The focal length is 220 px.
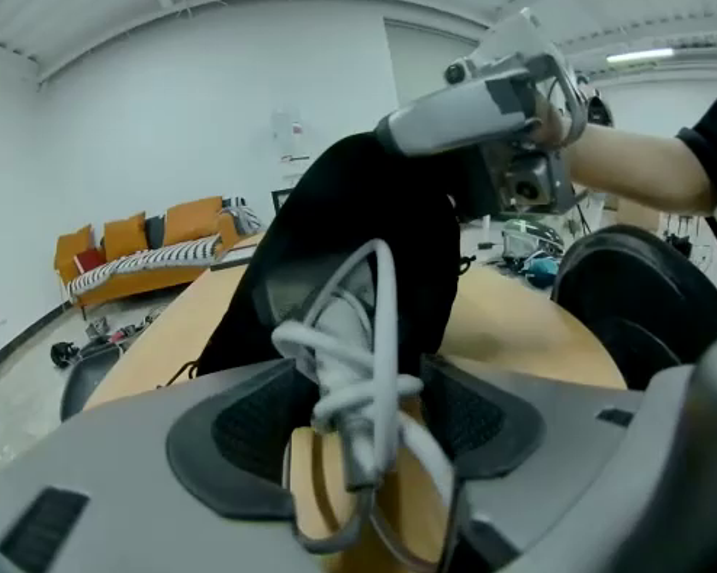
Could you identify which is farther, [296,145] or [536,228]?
[296,145]

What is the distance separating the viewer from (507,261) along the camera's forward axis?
1135 mm

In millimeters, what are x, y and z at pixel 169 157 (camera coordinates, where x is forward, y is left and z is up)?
(1311, 1634, 1049)

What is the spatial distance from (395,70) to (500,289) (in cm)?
265.3

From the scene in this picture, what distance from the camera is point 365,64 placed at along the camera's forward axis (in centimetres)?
146.8

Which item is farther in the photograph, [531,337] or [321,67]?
[321,67]

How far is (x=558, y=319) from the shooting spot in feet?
0.557

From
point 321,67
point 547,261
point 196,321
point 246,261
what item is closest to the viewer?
point 196,321

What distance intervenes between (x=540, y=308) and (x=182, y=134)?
2.383 meters

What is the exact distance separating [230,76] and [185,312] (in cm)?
220.7

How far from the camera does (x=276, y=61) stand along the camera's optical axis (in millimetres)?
1255

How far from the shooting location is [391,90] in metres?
1.644

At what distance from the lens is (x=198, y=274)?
1.235 m

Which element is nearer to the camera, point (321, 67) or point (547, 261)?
point (547, 261)

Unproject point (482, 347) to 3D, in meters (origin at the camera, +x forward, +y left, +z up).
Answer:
(0.169, -0.103, -0.053)

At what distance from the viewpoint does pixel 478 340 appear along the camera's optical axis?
0.178 metres

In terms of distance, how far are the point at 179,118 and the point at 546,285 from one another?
2.880 m

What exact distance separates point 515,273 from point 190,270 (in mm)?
1940

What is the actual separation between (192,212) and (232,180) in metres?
0.436

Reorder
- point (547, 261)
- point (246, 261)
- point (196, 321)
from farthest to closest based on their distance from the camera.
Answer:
point (547, 261)
point (246, 261)
point (196, 321)

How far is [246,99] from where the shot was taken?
1.332 m

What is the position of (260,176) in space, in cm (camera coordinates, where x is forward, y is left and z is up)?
(164.1, 85.2, 93.5)

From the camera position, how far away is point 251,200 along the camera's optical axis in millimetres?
1698
